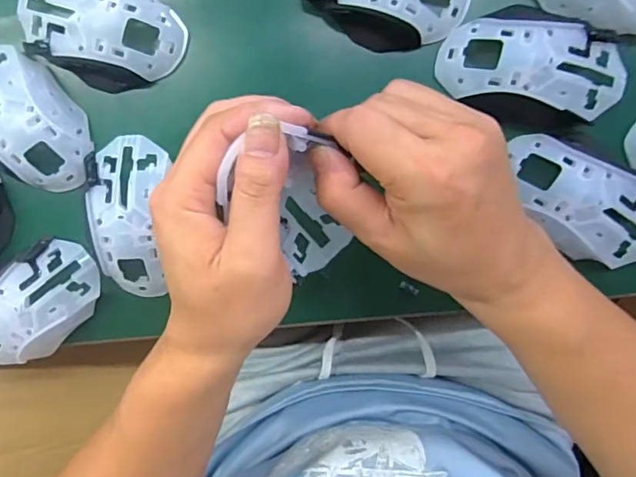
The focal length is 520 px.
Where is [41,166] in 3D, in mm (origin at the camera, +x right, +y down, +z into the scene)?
(-198, -52, 355)

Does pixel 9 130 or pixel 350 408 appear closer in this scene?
pixel 9 130

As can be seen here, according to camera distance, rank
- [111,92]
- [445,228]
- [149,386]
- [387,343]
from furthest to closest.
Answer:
[387,343] → [111,92] → [149,386] → [445,228]

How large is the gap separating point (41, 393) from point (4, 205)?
224mm

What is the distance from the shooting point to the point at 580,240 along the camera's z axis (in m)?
0.354

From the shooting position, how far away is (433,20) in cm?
34.5

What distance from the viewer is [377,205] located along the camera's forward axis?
0.850 ft

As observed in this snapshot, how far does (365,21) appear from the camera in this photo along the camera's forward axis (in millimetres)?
360

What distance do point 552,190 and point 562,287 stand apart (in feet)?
0.290

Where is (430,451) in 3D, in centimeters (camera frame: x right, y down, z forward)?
(7.7, 14.6, 37.4)

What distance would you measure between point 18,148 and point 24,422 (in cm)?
29.8

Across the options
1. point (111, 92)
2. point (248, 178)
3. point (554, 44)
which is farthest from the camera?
point (111, 92)

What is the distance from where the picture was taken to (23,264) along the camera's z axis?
0.360 meters

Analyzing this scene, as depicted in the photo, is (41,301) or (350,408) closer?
(41,301)

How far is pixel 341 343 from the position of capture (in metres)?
0.483

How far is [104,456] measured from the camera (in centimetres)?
29.3

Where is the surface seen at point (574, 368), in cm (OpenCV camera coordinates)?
(13.8, 7.0, 29.4)

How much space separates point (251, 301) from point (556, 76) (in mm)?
247

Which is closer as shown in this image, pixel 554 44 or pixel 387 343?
pixel 554 44

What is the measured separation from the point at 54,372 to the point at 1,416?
0.193ft

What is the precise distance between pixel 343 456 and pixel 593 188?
241mm

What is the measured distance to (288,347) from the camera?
50.2 cm

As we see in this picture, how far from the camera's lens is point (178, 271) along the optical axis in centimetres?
23.2
